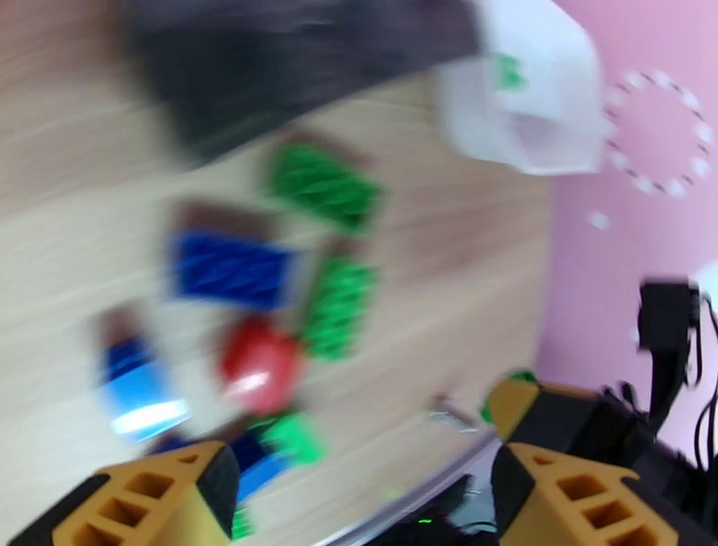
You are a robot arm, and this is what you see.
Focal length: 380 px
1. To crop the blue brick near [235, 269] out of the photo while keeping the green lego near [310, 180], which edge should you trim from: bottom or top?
Bottom.
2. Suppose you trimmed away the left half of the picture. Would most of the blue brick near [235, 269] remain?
No.
